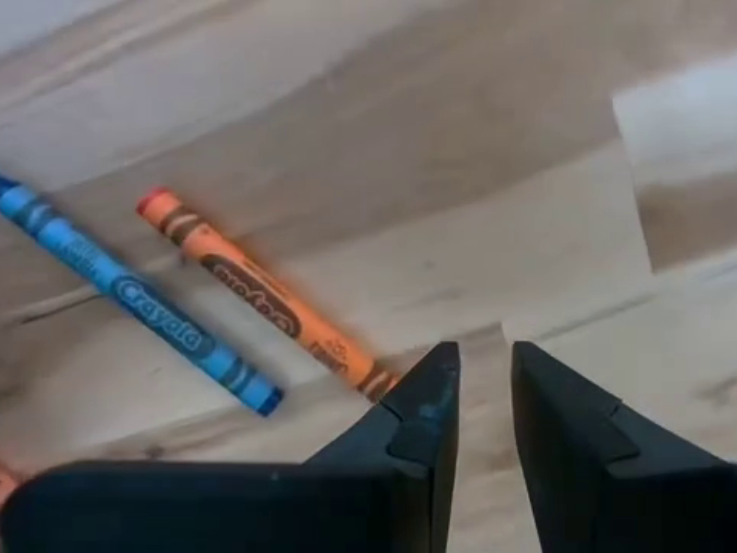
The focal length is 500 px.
**How far off are the gripper fingertips from the orange crayon at 257,292, in cm? Reply in plain English.**
Distance from the fingertips to the orange crayon at 257,292: 6.0 cm.

**To line the hand up with the blue crayon at 118,289, how far left or right, and how far up or down, in cm? Use a full sentence.**
The planar move that aligns the end effector with the blue crayon at 118,289 is 9.1 cm left and 1.1 cm up.

**How deep is the blue crayon at 118,289 relative to the fingertips, in the gripper's pointing direction, in cm? Use a full sentence.**
The gripper's remaining advance to be level with the blue crayon at 118,289 is 1.8 cm.

